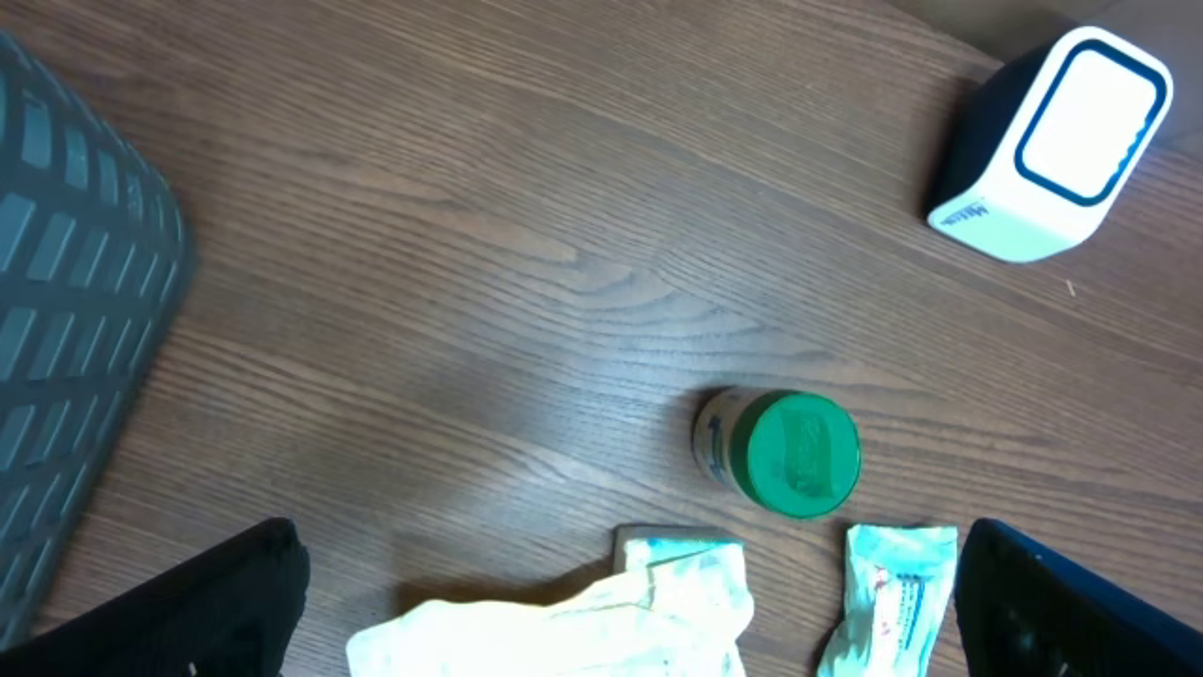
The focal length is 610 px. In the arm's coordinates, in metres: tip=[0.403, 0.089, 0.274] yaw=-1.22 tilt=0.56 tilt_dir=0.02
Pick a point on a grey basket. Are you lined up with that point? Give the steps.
Grey basket: pixel (98, 262)
Where the gripper would land: (506, 427)
Offset right in the picture ≈ -0.162 m
Offset up in the picture ≈ 0.070 m
Picture right, in the arm's axes = (cos(yaw), sin(yaw)) = (cos(-1.22), sin(-1.22)) = (0.344, -0.939)
Picture up, in the arm's axes = (-sin(yaw), cos(yaw)) = (0.939, 0.344)
Move = offset right × picture right + offset up × picture up = -0.162 × (0.344, -0.939) + 0.070 × (0.939, 0.344) = (0.010, 0.176) m
New position = tip + move = (0.403, 0.089) + (0.010, 0.176) = (0.413, 0.265) m
Distance to move = √(0.010² + 0.176²) = 0.176 m
Lined up (within 0.02 m)? 0.176 ≥ 0.02, so no
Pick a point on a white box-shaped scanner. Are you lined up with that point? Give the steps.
White box-shaped scanner: pixel (1062, 115)
Where the gripper would land: (506, 427)
Offset right in the picture ≈ 0.323 m
Offset up in the picture ≈ 0.192 m
Picture right, in the arm's axes = (cos(yaw), sin(yaw)) = (cos(-1.22), sin(-1.22)) = (0.344, -0.939)
Picture up, in the arm's axes = (-sin(yaw), cos(yaw)) = (0.939, 0.344)
Move = offset right × picture right + offset up × picture up = 0.323 × (0.344, -0.939) + 0.192 × (0.939, 0.344) = (0.291, -0.237) m
New position = tip + move = (0.403, 0.089) + (0.291, -0.237) = (0.694, -0.148) m
Distance to move = √(0.291² + (-0.237)²) = 0.375 m
Lined up (within 0.02 m)? 0.375 ≥ 0.02, so no
